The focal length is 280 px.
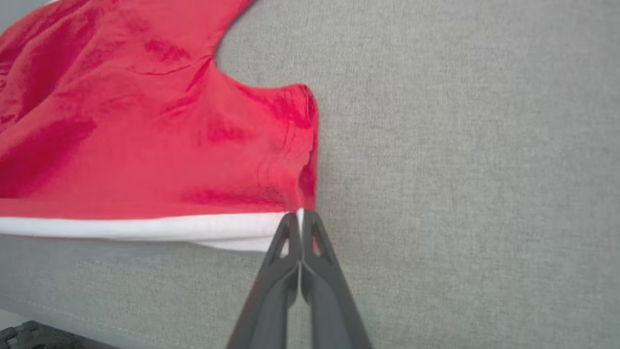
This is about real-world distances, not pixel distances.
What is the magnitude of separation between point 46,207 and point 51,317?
7.7 cm

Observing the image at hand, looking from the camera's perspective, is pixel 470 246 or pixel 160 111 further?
pixel 160 111

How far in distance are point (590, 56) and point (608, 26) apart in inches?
1.22

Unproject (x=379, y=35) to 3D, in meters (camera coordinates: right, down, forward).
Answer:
(0.049, -0.098, 0.210)

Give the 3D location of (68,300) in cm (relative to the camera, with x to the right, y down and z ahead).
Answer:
(-16.6, 8.6, 17.9)

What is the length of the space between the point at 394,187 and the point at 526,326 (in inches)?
3.68

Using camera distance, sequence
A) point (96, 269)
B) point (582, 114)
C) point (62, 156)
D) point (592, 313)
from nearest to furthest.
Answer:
1. point (592, 313)
2. point (582, 114)
3. point (96, 269)
4. point (62, 156)

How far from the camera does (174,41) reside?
8.97 inches

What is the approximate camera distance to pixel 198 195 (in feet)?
0.590

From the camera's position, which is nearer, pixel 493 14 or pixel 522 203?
pixel 522 203

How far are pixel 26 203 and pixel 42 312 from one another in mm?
80

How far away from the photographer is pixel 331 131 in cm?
18.8

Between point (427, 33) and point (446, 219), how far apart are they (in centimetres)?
13.0

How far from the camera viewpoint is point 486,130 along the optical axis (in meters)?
0.170

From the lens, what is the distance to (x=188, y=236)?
0.170 meters

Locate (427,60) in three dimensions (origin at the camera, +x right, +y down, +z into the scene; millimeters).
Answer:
(77, -75, 196)

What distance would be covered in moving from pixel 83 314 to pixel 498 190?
0.266 m

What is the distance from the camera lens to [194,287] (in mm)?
170

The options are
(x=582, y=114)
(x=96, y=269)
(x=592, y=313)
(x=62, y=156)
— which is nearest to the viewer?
(x=592, y=313)

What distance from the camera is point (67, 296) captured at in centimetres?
18.0

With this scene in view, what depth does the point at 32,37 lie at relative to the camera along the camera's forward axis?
252 mm

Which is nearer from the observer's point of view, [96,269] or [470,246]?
[470,246]

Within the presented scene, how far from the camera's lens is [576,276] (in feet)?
0.458
